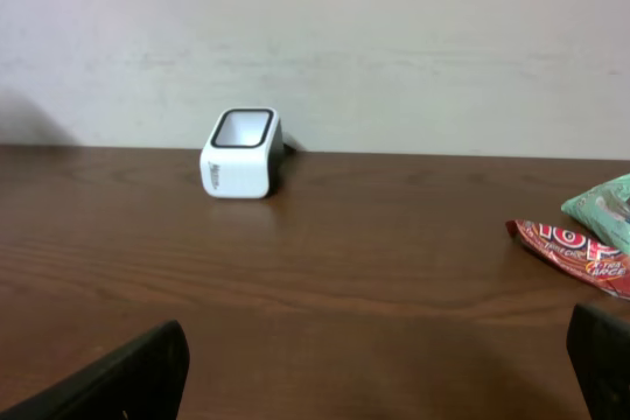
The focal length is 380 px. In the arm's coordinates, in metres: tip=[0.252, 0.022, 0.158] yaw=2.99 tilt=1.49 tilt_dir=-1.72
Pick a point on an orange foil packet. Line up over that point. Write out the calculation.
Orange foil packet: at (589, 260)
Spot straight below the gripper: below the image
Offset right in the image ≈ 0.206 m
Offset up in the image ≈ 0.223 m
Image right, in the arm's axes = (cos(yaw), sin(yaw)) = (cos(2.99), sin(2.99)) = (-0.989, 0.151)
Image up, in the arm's axes = (-sin(yaw), cos(yaw)) = (-0.151, -0.989)
Move = offset right × image right + offset up × image up = 0.206 × (-0.989, 0.151) + 0.223 × (-0.151, -0.989) = (-0.237, -0.189) m
New position = tip + move = (0.252, 0.022) + (-0.237, -0.189) = (0.015, -0.167) m
Length of the move = √((-0.237)² + (-0.189)²) = 0.303 m
Already lined up (within 0.02 m)? 0.303 ≥ 0.02, so no
